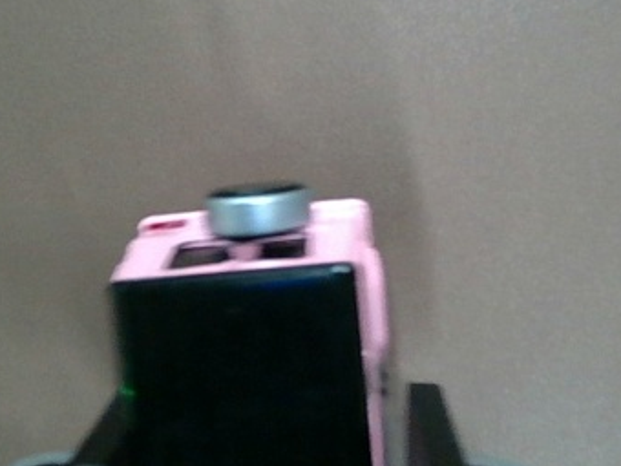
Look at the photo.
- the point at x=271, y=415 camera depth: 120 millimeters
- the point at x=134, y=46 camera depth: 165 millimeters
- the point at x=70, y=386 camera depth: 177 millimeters
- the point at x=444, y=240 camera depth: 171 millimeters
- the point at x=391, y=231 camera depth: 171 millimeters
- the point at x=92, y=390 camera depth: 177 millimeters
